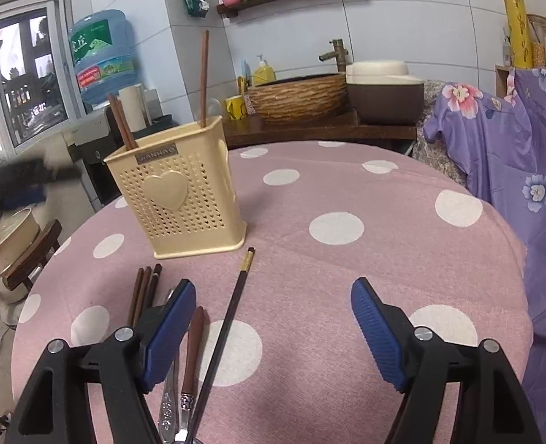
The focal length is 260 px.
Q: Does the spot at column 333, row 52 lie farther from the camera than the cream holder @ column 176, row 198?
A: yes
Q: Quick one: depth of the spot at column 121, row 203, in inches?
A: Its depth is about 21.7 in.
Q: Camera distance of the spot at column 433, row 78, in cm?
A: Roughly 85.8 cm.
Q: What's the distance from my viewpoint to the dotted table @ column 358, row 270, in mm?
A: Roughly 258 mm from the viewpoint.
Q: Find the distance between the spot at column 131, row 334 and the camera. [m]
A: Depth: 0.071 m.
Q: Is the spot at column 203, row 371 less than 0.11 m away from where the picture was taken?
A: no
